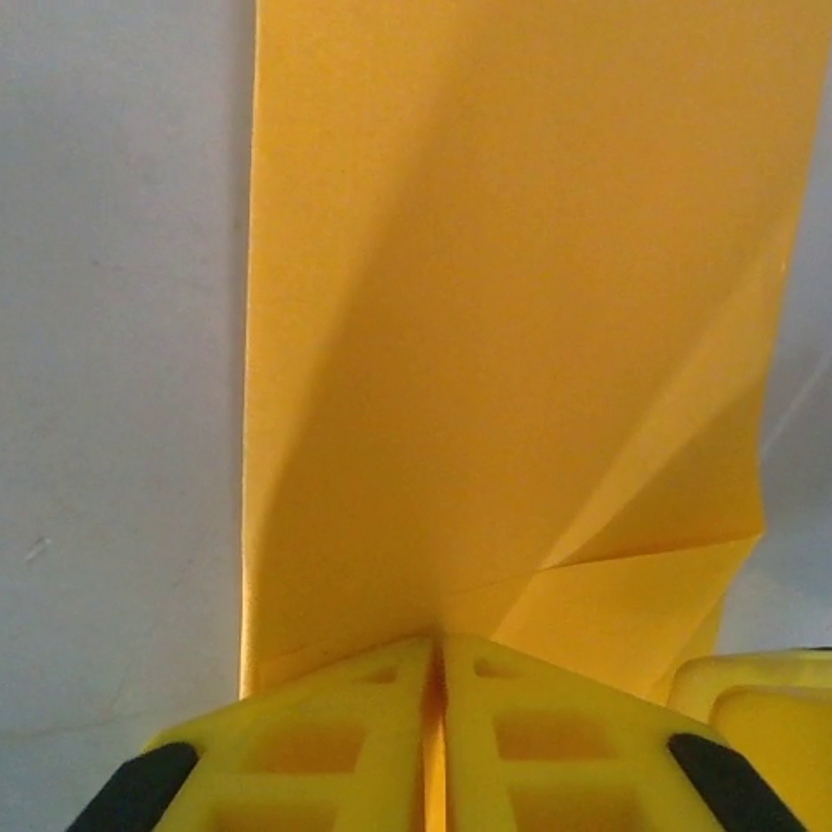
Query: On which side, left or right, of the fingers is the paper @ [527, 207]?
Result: right
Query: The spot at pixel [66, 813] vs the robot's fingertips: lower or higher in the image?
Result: lower
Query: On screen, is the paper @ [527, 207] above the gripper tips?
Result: yes
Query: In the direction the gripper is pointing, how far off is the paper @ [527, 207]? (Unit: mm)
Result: 17
